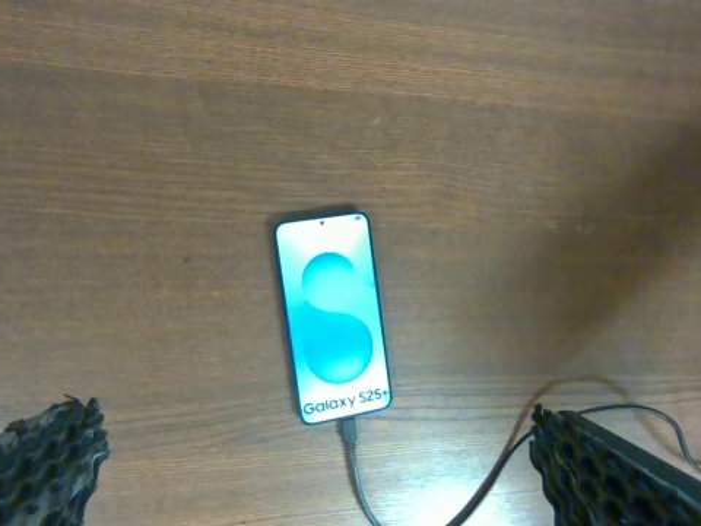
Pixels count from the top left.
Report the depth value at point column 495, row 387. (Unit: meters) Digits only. 0.418
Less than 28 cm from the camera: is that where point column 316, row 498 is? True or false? false
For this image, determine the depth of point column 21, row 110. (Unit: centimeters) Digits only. 31.2
